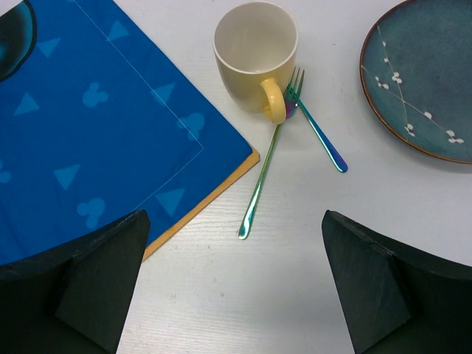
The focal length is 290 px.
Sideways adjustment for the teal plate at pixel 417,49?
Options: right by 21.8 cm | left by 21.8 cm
right by 21.8 cm
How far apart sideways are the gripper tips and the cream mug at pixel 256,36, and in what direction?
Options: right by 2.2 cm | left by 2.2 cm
right by 2.2 cm
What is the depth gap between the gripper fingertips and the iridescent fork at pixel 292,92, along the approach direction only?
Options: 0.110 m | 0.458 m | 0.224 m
0.224 m
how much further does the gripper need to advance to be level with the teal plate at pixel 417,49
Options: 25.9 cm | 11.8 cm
25.9 cm
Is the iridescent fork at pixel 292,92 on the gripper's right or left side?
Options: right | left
right
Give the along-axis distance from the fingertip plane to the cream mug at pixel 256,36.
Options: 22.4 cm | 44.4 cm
22.4 cm
